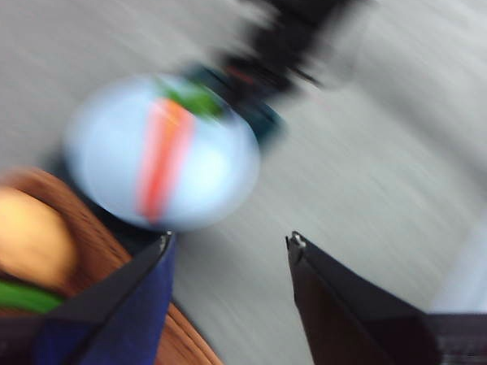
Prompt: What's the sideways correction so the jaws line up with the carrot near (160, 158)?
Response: The lateral move that lines the hand up with the carrot near (160, 158) is 3.5 inches left.

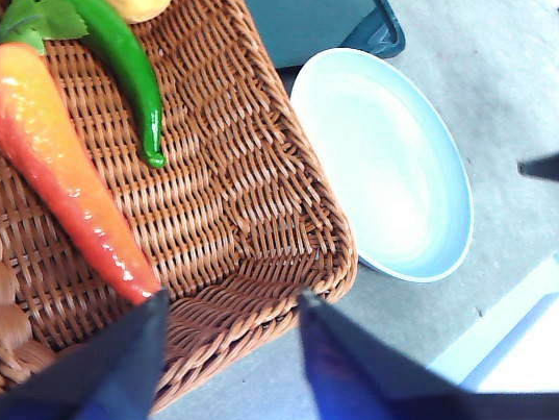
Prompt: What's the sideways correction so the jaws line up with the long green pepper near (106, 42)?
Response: The lateral move that lines the hand up with the long green pepper near (106, 42) is 2.8 inches left.

